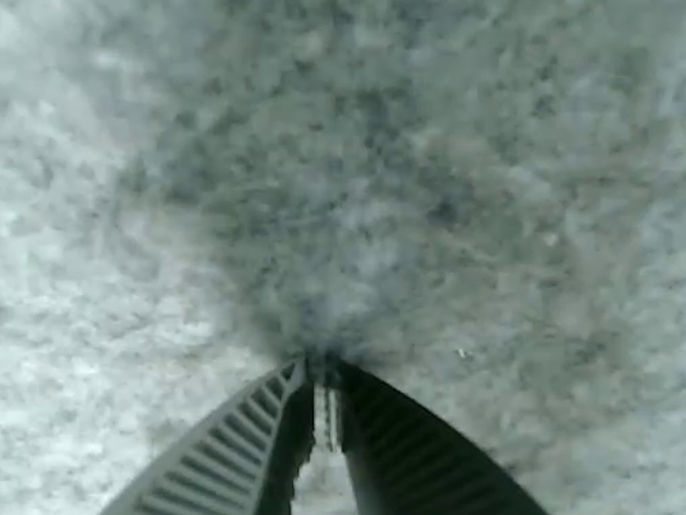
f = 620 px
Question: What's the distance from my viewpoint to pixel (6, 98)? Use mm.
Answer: 84 millimetres

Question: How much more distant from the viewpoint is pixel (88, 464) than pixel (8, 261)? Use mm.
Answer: 44 millimetres

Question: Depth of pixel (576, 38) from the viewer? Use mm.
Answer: 83 millimetres

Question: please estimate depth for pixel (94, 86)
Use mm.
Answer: 84 millimetres

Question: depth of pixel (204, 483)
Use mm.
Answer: 92 millimetres

